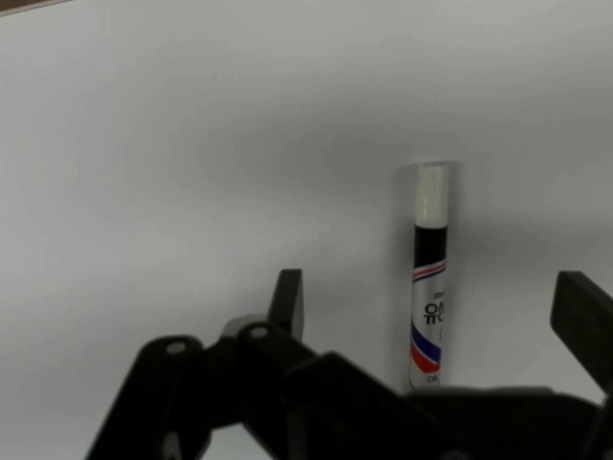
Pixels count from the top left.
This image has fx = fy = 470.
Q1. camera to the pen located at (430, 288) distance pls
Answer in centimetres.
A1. About 21.7 centimetres.

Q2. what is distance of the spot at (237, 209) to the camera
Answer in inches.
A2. About 8.9 inches.

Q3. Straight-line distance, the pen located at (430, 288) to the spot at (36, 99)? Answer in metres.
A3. About 0.198 metres.

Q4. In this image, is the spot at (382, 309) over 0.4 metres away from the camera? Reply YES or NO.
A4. NO.

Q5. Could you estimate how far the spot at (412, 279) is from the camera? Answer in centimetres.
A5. About 22.9 centimetres.

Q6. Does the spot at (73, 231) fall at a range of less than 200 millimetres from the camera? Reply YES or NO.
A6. NO.

